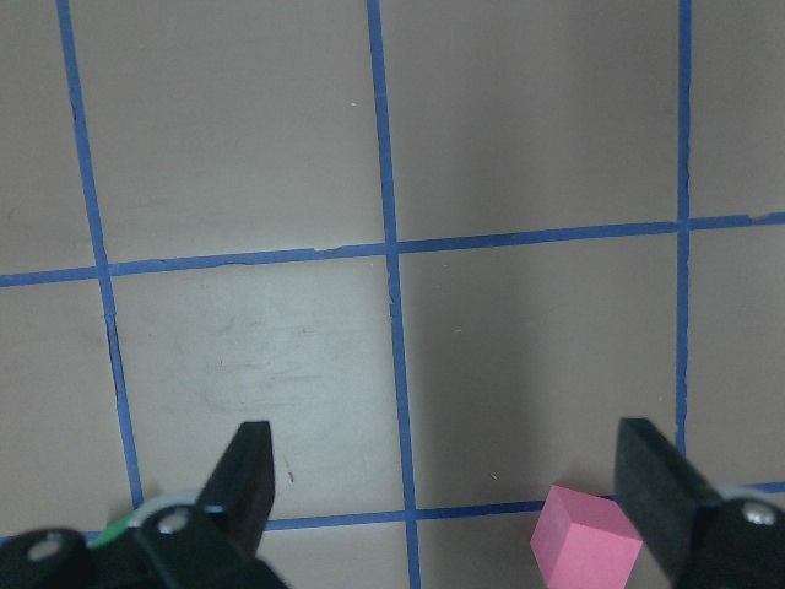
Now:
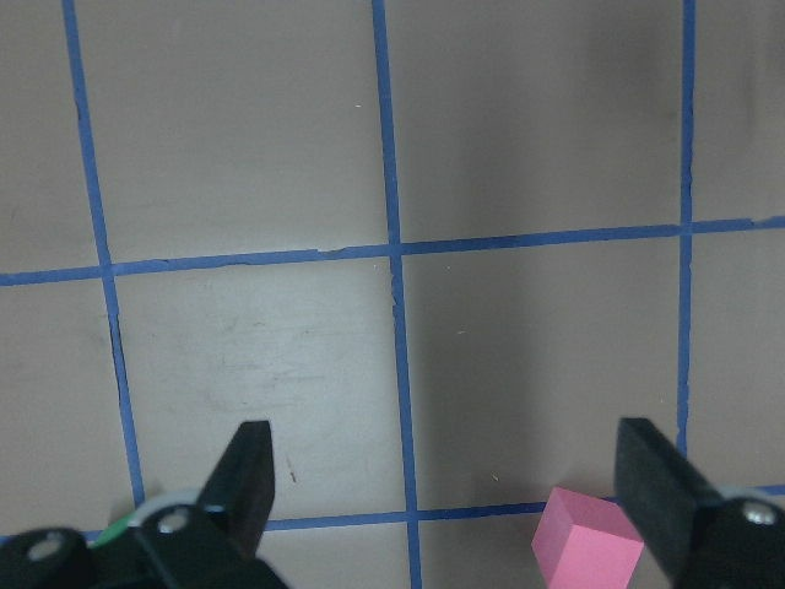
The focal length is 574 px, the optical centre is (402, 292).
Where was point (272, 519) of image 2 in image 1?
[271, 519]
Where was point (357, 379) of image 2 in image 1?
[355, 379]
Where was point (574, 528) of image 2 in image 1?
[573, 526]
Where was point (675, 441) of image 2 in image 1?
[674, 440]
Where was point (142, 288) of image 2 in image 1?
[139, 289]
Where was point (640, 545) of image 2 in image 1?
[639, 543]
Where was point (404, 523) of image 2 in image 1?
[402, 522]
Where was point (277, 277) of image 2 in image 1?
[274, 277]
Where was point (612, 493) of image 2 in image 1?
[611, 492]
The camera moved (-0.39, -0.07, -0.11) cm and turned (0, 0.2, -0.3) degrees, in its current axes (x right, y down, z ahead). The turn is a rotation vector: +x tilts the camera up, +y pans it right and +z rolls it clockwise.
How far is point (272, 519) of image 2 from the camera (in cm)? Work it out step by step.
Match in image 1: (271, 519)
Lens distortion: small
With the camera's turn undone = (271, 519) rotated by (0, -0.2, 0.3) degrees = (268, 518)
Parallax in x = 268 - 272 = -4 px, too small to triangulate
Depth by eye ≈ 50.9 cm
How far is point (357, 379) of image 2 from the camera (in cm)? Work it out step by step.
Match in image 1: (355, 379)
Lens distortion: small
With the camera's turn undone = (355, 379) rotated by (0, -0.2, 0.3) degrees = (353, 379)
Parallax in x = 353 - 357 = -4 px, too small to triangulate
Depth by eye ≈ 48.9 cm
